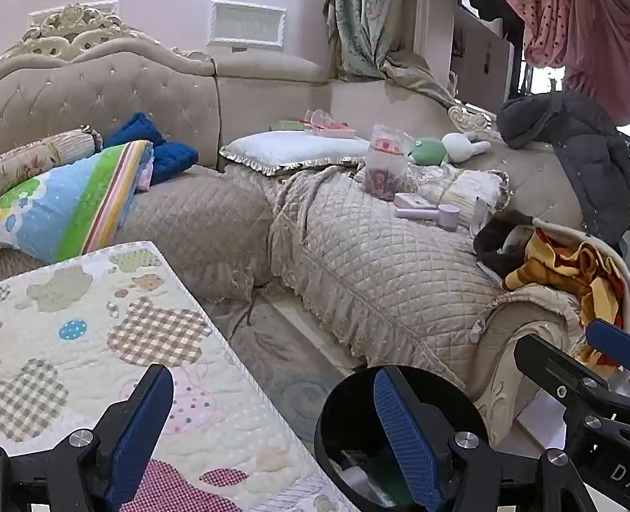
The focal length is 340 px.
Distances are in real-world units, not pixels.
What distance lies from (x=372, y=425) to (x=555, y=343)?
1.308 ft

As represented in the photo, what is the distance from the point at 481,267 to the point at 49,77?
178.1 centimetres

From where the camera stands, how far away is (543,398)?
749 mm

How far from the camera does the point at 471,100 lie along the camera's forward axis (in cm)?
272.5

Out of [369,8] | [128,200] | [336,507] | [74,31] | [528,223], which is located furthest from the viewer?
[369,8]

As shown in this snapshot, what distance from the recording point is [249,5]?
62.21 inches

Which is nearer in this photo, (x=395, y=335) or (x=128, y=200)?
(x=395, y=335)

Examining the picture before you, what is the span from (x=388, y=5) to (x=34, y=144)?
1.698 meters

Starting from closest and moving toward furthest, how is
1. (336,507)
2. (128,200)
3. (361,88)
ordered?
(336,507), (128,200), (361,88)

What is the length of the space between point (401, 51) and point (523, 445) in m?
1.805

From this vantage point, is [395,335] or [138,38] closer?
[395,335]

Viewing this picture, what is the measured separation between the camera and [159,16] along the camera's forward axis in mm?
1336

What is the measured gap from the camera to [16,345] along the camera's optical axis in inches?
11.88

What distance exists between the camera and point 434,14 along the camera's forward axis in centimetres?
149.5

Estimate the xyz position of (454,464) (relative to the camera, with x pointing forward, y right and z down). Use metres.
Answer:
(0.068, 0.036, 0.050)

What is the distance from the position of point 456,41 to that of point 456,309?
3.006 meters

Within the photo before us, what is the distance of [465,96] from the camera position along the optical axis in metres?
2.747

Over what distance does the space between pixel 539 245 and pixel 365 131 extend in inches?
51.47

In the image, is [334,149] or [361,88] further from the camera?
[361,88]

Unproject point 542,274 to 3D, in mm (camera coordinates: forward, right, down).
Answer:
(610, 485, 27)

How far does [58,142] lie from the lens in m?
0.905

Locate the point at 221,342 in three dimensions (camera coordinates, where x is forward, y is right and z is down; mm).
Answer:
(392, -111, 103)

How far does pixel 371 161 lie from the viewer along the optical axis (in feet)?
4.041
